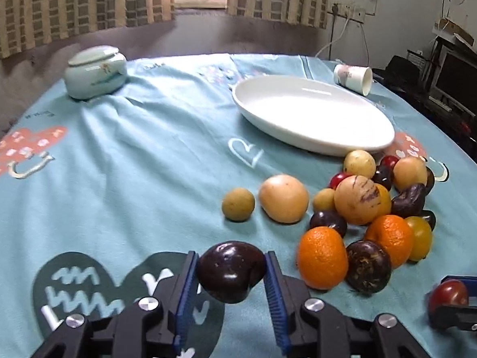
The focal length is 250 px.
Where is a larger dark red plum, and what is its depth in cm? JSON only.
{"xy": [231, 266], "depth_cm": 10.4}
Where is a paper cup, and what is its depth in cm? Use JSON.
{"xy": [356, 78], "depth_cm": 47.1}
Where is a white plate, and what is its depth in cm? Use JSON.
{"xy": [312, 115], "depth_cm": 36.7}
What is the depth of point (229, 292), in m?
0.101
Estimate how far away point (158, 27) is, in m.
0.872
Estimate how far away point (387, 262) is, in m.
0.144
